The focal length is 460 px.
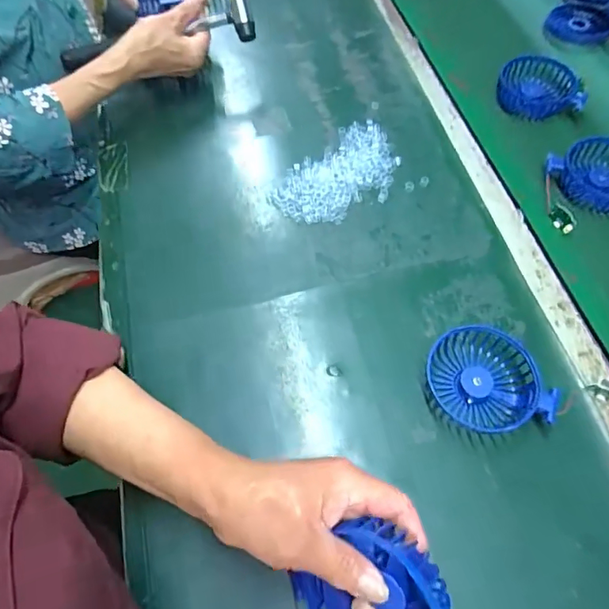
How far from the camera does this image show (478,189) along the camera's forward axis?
498mm

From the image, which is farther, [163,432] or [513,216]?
[513,216]

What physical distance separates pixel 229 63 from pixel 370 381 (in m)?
0.48

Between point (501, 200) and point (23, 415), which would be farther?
point (501, 200)

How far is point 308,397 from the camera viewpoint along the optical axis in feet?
1.33

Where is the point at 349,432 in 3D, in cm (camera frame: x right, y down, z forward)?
(3.8, 10.9, 39.0)

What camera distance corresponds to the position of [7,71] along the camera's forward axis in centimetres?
51.2

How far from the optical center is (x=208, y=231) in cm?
49.8

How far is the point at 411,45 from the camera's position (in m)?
0.63

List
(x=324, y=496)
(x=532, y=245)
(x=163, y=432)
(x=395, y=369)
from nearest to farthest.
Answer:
1. (x=324, y=496)
2. (x=163, y=432)
3. (x=395, y=369)
4. (x=532, y=245)

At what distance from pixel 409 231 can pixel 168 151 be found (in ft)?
1.01

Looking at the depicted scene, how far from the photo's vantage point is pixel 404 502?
283 millimetres

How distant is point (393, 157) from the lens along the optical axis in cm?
52.5

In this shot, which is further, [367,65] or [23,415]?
[367,65]

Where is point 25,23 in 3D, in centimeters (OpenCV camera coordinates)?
(-30.8, -31.0, 50.3)

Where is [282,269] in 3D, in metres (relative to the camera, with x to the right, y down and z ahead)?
(-0.023, -0.036, 0.469)

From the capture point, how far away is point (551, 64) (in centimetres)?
57.3

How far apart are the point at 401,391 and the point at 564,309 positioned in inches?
7.09

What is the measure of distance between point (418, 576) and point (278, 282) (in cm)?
28.6

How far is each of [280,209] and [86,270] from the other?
1.676ft

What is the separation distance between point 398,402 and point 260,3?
0.64 m

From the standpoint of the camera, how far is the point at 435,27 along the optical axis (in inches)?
39.80

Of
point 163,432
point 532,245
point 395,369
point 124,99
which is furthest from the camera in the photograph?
point 124,99
